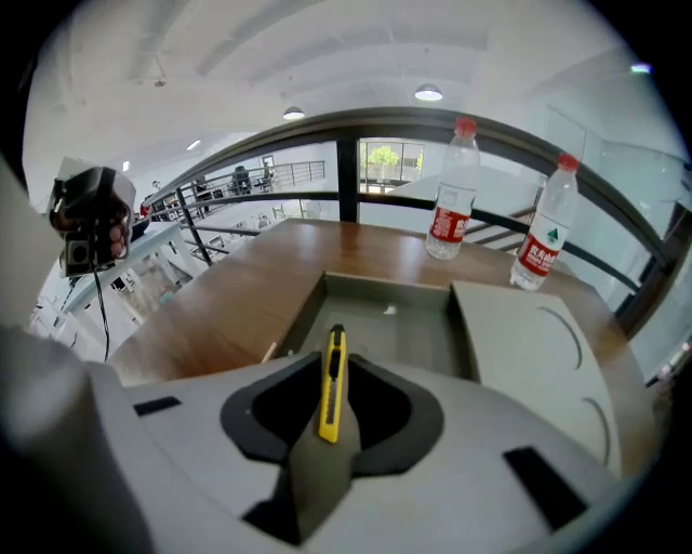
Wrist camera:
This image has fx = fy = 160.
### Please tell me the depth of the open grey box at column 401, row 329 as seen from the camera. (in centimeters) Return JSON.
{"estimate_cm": 16.8}

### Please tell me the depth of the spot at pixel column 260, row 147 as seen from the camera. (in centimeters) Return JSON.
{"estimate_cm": 46.2}

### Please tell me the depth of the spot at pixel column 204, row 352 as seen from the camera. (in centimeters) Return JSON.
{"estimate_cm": 15.2}

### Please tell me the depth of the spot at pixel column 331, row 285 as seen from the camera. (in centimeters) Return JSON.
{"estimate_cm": 20.8}

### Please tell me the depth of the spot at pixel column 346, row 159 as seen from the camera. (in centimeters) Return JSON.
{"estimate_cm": 40.8}

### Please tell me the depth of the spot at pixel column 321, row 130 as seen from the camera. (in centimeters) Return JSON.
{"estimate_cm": 36.6}

